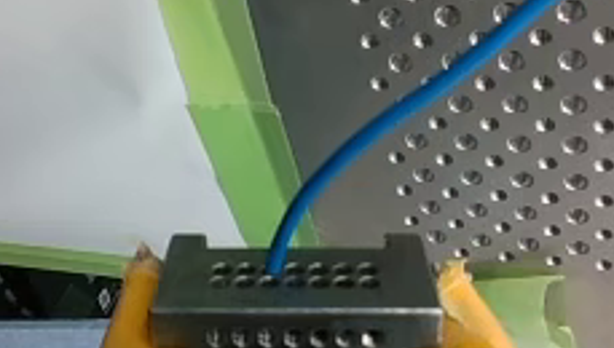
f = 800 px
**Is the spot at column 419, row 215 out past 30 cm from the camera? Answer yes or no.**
yes

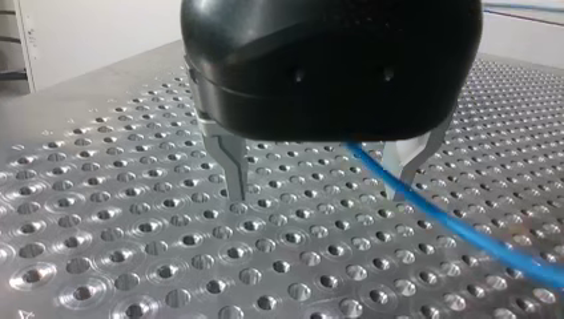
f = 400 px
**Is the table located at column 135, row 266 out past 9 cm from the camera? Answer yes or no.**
yes

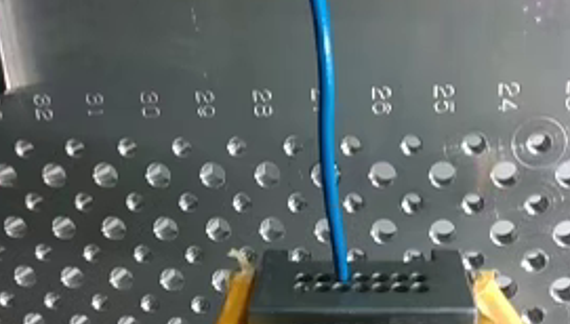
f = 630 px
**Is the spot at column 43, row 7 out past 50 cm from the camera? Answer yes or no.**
no

